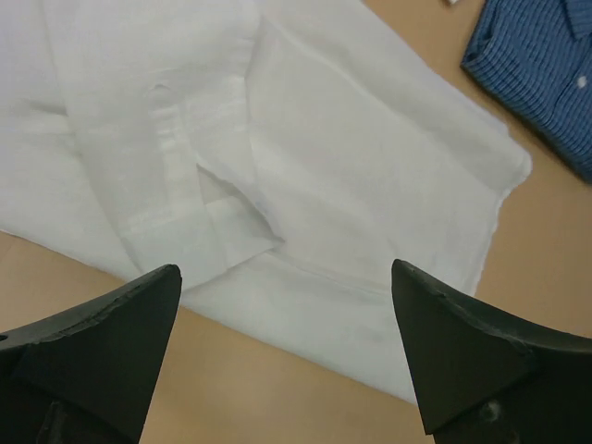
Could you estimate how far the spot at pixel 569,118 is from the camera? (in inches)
roughly 16.3 in
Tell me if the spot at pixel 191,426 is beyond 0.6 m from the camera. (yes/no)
no
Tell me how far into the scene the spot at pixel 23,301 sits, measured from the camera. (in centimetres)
roughly 25.7 cm
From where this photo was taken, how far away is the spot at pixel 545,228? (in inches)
roughly 17.3 in
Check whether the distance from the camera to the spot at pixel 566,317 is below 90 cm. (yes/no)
yes
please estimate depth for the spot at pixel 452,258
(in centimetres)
roughly 38.2 cm
